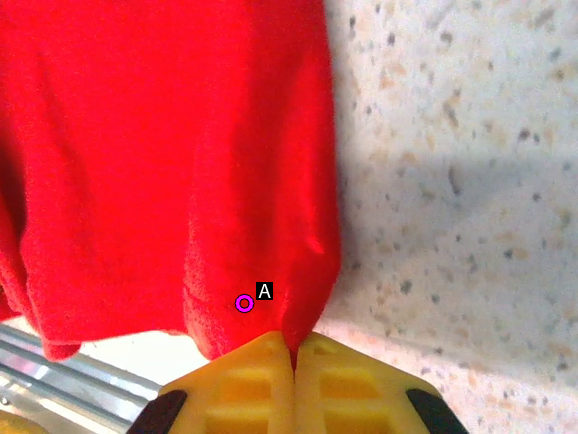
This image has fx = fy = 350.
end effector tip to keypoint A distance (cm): 1.9
